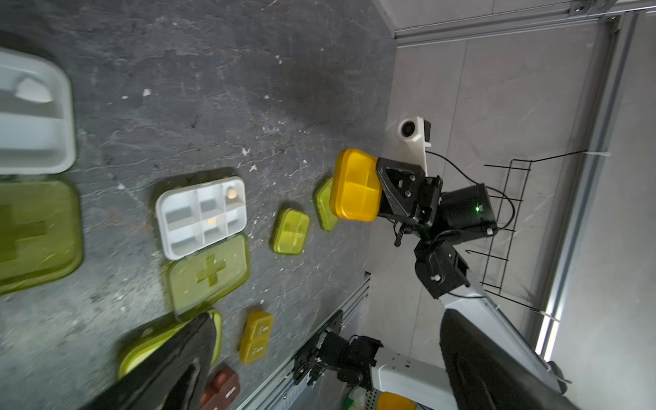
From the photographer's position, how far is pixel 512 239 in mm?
616

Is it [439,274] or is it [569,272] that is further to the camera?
[569,272]

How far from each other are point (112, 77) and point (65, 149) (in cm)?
6.1

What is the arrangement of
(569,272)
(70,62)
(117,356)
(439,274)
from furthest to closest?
1. (569,272)
2. (439,274)
3. (117,356)
4. (70,62)

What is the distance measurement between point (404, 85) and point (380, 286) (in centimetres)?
64.1

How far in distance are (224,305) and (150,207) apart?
0.527 ft

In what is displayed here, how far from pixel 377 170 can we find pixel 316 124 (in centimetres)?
19.0

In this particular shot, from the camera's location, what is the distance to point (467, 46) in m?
0.620

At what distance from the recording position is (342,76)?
443 millimetres

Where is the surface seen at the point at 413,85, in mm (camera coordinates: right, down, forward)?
(265, -349, 705)

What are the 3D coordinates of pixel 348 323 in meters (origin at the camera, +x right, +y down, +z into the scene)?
(0.063, 0.343, 0.729)

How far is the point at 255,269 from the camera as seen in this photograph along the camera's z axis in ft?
1.136

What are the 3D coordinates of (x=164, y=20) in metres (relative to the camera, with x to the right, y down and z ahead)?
(-0.141, -0.148, 0.191)

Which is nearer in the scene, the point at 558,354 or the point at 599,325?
the point at 599,325

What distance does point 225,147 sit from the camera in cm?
26.5

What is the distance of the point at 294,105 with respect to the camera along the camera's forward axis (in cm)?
34.6

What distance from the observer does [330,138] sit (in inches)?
17.71

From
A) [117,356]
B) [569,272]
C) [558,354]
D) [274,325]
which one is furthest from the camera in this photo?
[558,354]

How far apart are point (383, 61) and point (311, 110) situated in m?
0.346

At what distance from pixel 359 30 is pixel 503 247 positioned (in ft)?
2.052

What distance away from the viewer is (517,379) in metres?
0.063

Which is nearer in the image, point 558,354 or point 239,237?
point 239,237

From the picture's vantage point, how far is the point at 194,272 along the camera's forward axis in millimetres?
254
